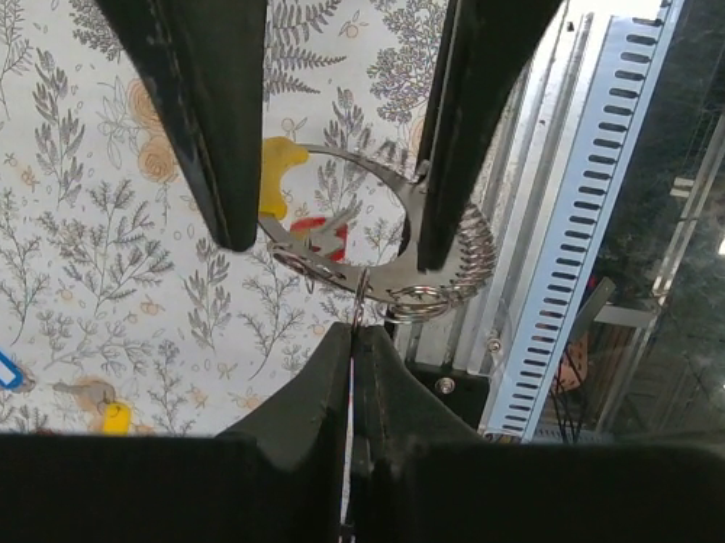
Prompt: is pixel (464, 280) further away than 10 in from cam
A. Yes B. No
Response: B. No

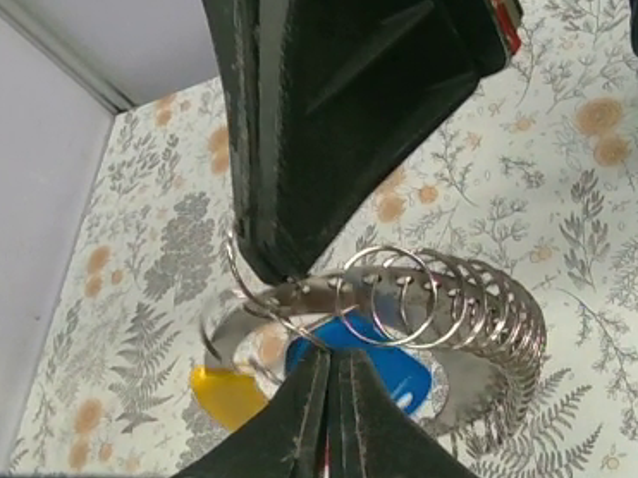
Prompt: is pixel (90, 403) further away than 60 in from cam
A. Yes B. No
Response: B. No

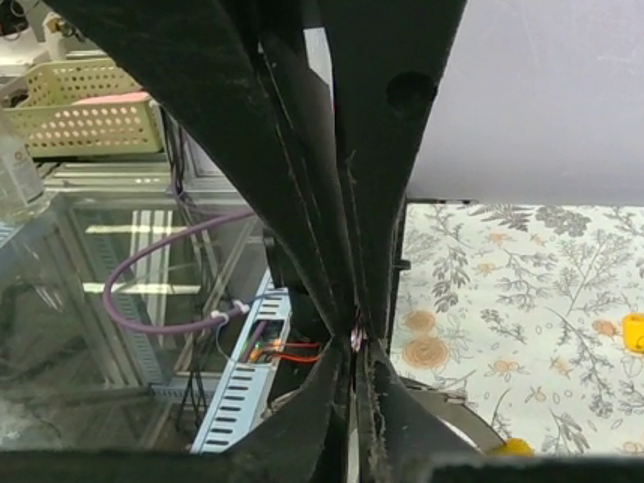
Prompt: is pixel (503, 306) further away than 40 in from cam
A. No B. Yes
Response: A. No

